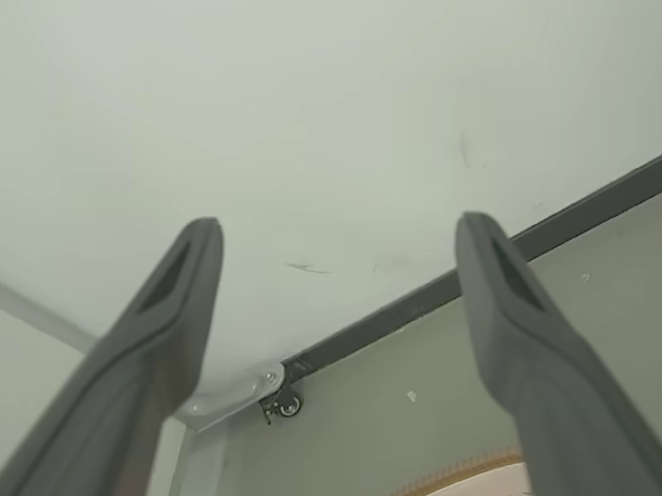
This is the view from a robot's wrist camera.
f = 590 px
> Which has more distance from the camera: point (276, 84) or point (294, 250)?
point (294, 250)
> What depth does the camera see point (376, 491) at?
71.5 cm
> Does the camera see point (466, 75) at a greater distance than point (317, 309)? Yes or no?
no
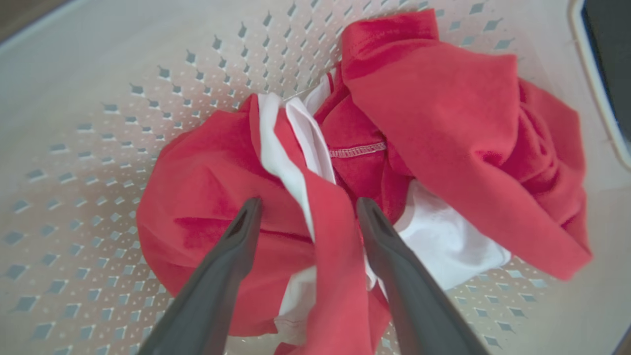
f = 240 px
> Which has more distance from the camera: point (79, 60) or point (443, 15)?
point (443, 15)
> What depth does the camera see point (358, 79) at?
13.6 cm
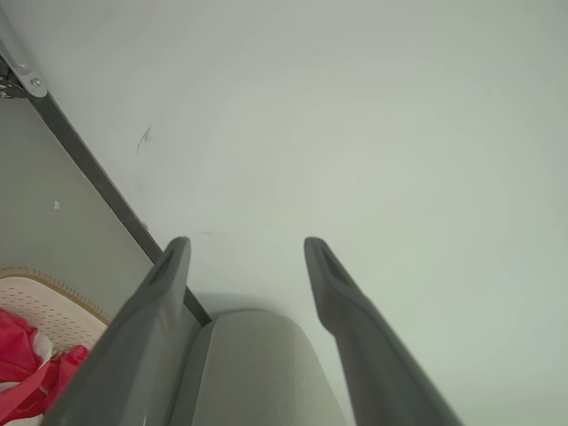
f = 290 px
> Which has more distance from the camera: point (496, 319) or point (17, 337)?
point (496, 319)
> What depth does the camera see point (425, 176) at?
59.3 cm
